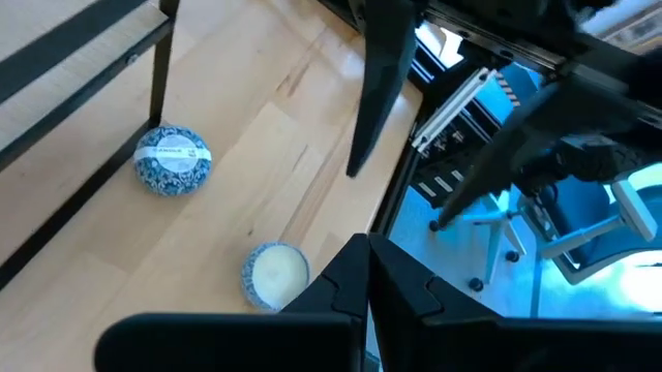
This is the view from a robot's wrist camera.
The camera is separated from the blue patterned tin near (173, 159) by 279 millimetres.
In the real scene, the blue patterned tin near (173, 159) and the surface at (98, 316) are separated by 133 millimetres, point to point.
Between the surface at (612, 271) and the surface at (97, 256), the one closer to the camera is the surface at (97, 256).
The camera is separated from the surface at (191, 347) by 36 millimetres.
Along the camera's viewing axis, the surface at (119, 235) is 274 millimetres out.
